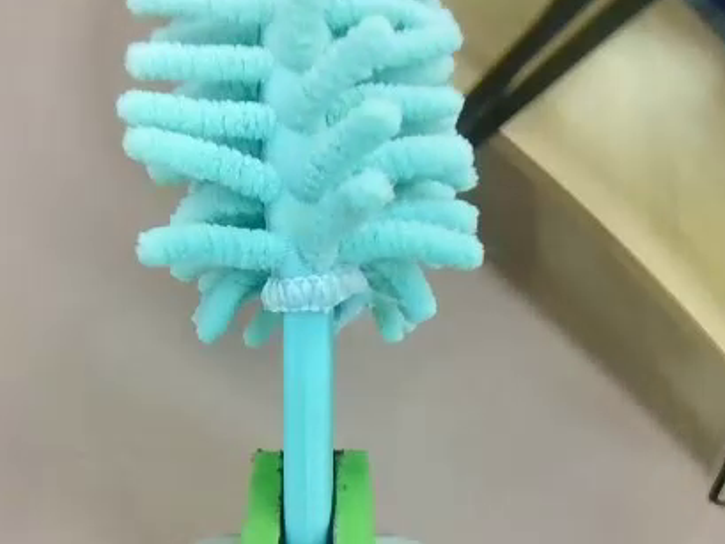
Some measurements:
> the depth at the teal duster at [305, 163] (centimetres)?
10.8
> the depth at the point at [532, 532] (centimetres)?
45.2
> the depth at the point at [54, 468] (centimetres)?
37.0
